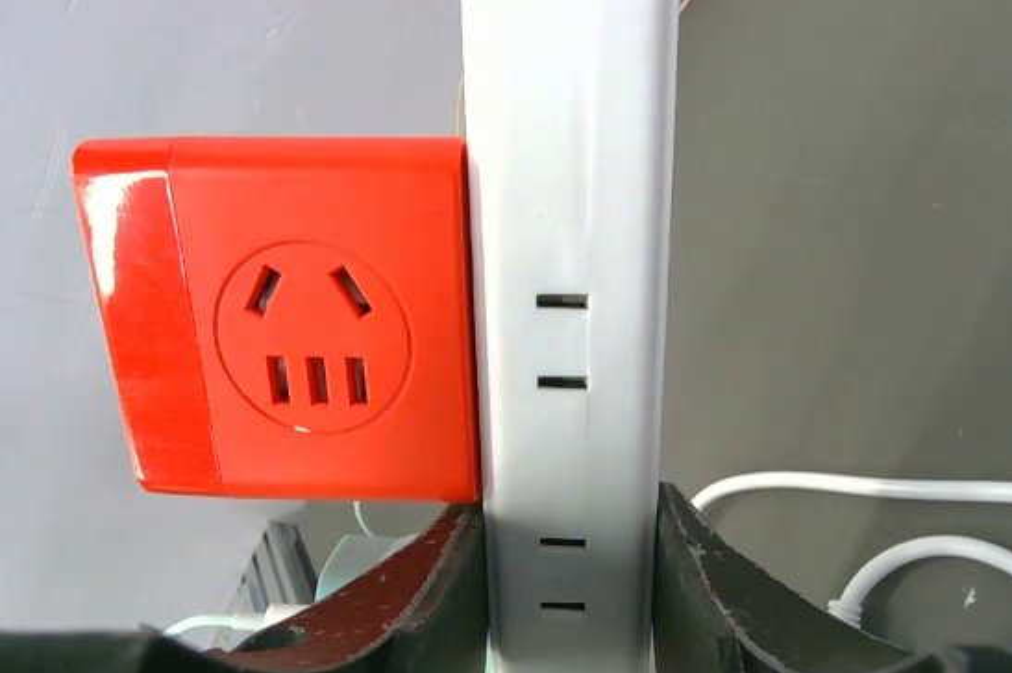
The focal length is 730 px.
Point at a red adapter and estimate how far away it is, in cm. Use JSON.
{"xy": [282, 280], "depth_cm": 11.3}
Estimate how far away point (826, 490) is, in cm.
29.8
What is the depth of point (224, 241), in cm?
11.1
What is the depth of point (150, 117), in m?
0.616
